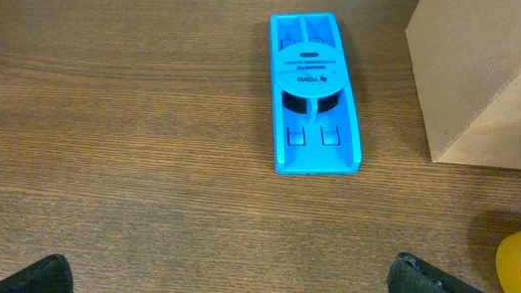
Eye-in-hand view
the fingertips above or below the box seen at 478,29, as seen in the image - Below.
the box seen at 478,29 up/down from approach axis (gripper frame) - 58 mm up.
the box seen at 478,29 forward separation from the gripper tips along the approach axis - 114 mm.
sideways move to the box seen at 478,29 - 132 mm to the right.
